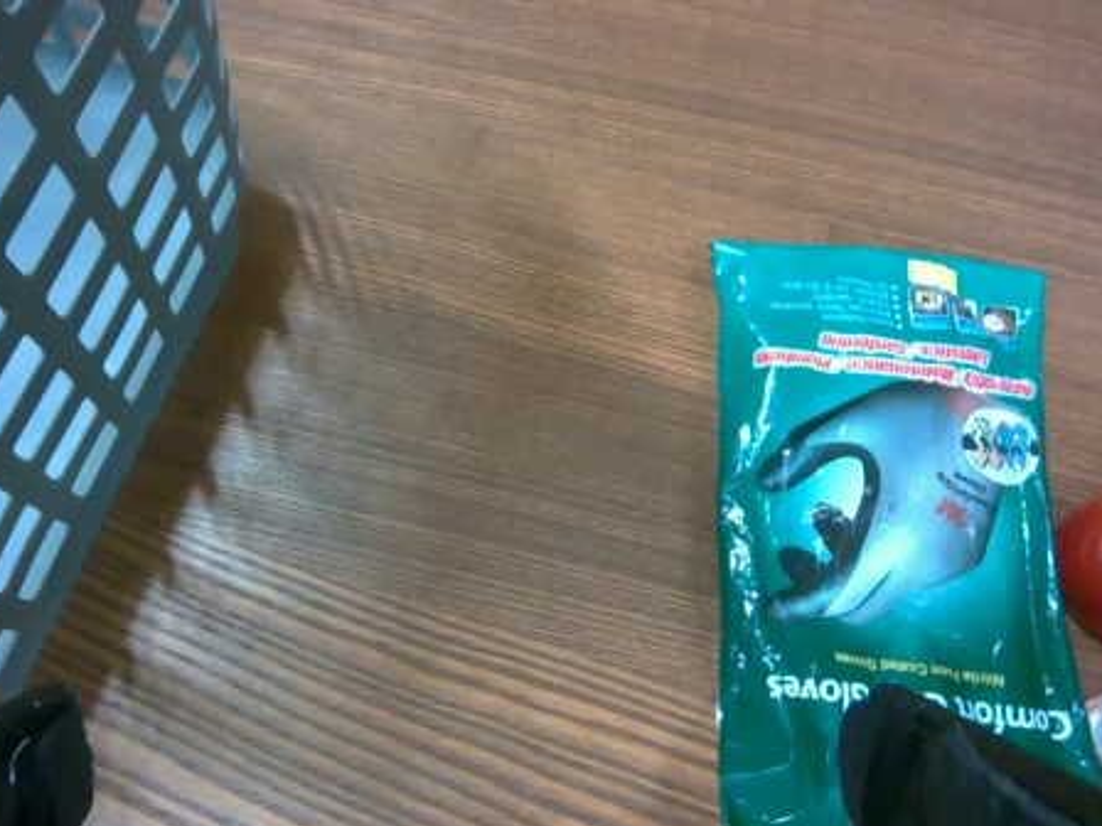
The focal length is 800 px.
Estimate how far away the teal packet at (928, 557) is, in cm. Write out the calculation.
Physical span ≈ 12.3 cm
Edge pixels: (724, 564), (1051, 553)
Span in the image = √((1051 - 724)² + (564 - 553)²) = 327 px
Depth = focal length × physical span / span in the image = 800 × 12.3 / 327 = 30.1 cm
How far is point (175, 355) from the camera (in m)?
0.313
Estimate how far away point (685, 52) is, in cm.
39.8
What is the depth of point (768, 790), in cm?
27.1
